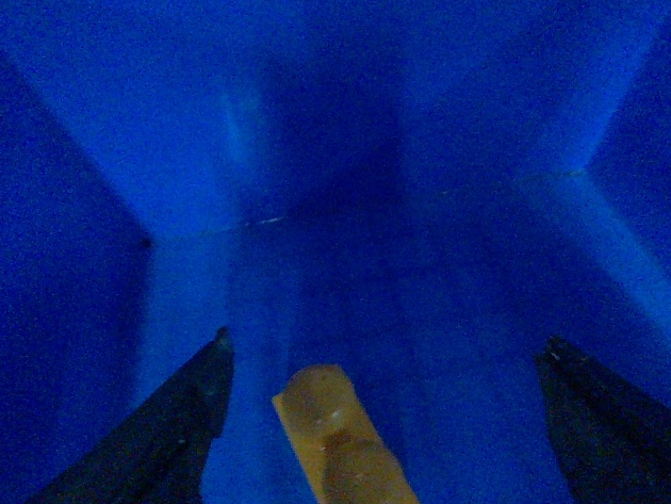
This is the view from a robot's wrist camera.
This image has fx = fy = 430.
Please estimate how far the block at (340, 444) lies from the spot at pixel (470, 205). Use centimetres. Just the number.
19.1

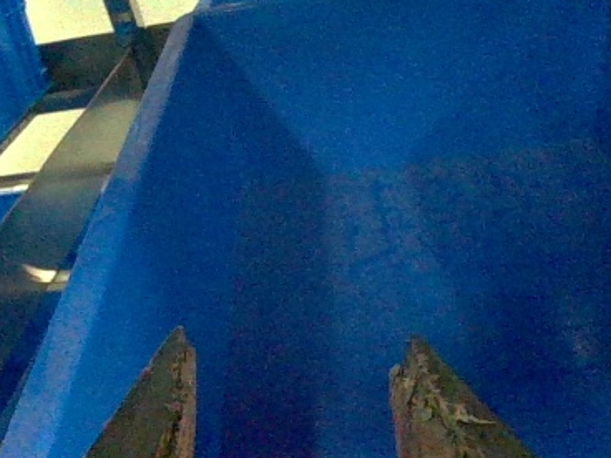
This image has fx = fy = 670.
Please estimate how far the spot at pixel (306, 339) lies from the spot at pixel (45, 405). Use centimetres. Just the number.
26.8

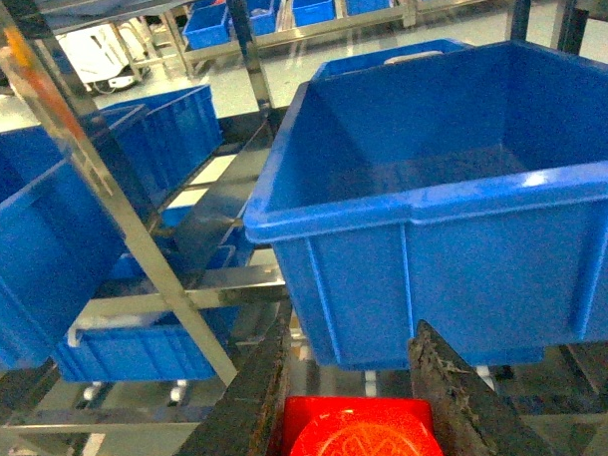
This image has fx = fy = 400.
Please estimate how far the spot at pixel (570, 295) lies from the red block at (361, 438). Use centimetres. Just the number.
28.0

